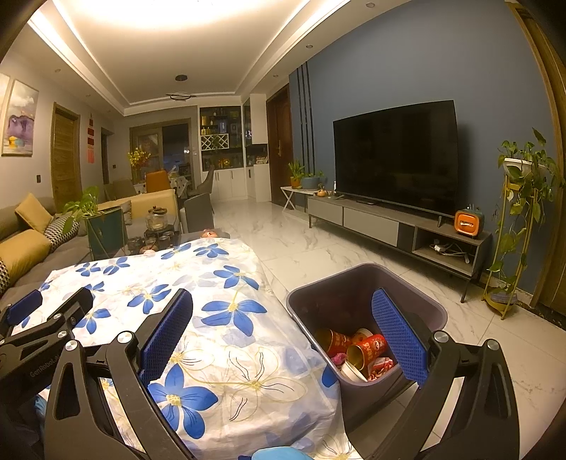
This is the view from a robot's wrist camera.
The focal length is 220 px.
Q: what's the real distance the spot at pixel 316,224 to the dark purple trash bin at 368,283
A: roughly 2328 mm
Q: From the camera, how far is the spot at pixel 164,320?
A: roughly 78 mm
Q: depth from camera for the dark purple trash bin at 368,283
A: roughly 458 mm
